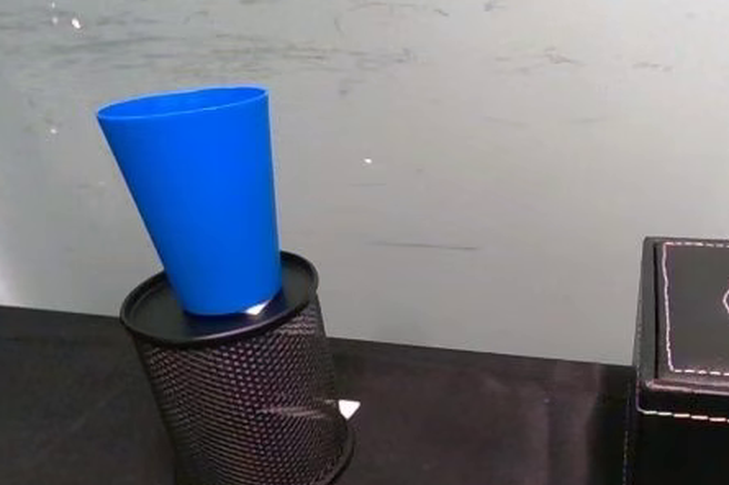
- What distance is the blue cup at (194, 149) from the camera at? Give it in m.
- Looks like 0.225 metres.
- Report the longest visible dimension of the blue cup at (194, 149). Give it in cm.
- It measures roughly 9.3 centimetres.
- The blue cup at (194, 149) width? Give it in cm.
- My estimate is 5.0 centimetres.
